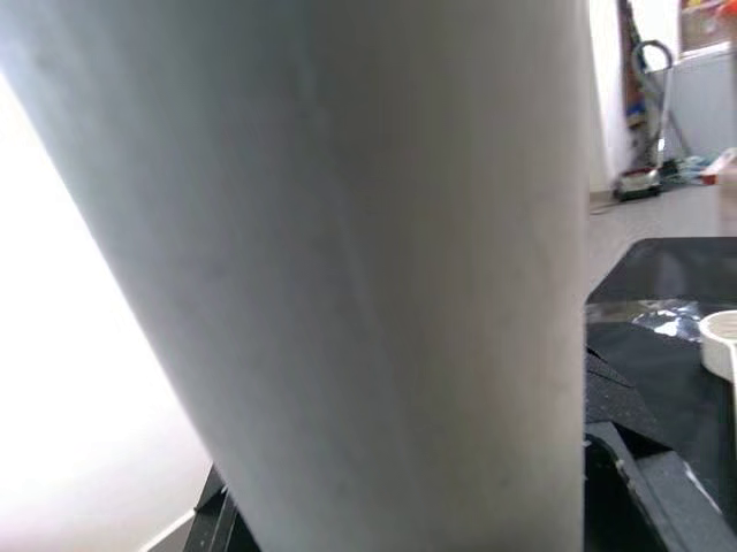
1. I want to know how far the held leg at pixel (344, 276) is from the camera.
1.8 in
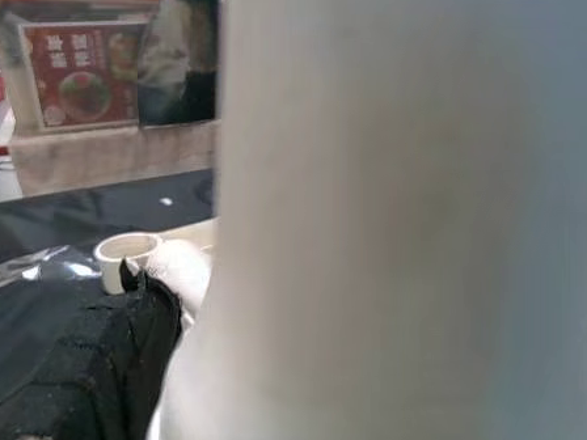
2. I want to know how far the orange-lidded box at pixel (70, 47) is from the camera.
37.4 in
